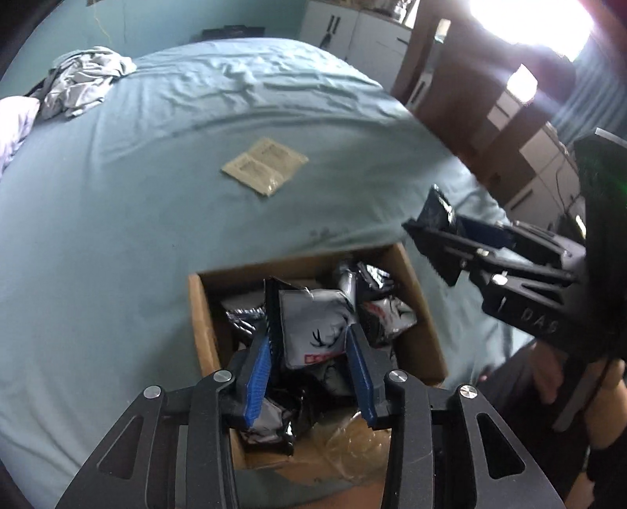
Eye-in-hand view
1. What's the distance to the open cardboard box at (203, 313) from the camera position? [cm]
About 13.9 cm
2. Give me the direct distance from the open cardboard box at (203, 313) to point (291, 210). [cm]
About 17.2 cm
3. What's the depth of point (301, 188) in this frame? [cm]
About 29.2 cm
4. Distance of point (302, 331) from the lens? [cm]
About 11.7 cm
